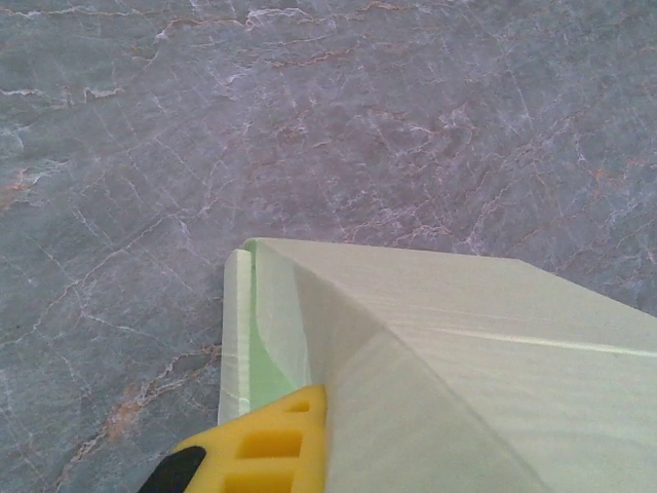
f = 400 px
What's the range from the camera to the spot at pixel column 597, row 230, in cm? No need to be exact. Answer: 31 cm
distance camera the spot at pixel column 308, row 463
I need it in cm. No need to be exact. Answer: 6 cm
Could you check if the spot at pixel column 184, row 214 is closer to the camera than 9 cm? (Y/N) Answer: N
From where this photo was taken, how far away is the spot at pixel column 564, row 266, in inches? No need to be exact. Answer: 11 in
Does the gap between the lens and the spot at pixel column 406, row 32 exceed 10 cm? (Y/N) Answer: Y
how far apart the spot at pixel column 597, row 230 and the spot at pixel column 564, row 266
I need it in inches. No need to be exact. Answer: 2 in
